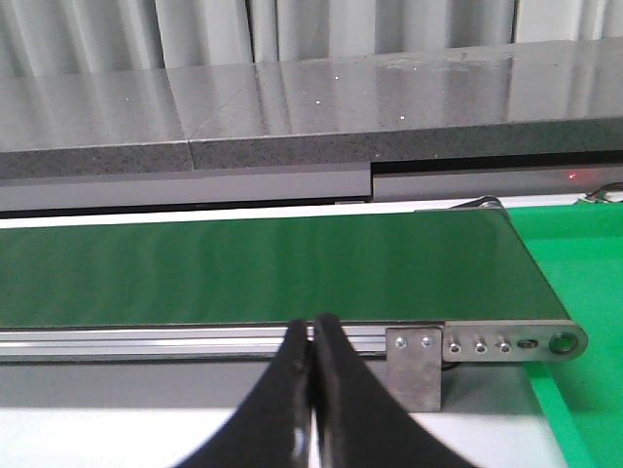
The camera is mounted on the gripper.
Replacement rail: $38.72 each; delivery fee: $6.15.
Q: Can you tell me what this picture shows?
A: A dark green panel sits above a silver metal rail, with a speckled grey slab behind it, a bright green surface to the right and a blurry dark gripper tip in front.
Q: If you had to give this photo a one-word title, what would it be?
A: Panel
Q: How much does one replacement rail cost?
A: One replacement rail costs $38.72.
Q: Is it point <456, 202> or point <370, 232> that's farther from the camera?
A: point <456, 202>
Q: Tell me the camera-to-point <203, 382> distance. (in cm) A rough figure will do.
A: ~33 centimetres
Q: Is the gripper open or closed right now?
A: It looks closed
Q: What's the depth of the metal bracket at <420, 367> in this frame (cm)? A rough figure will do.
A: ~27 centimetres
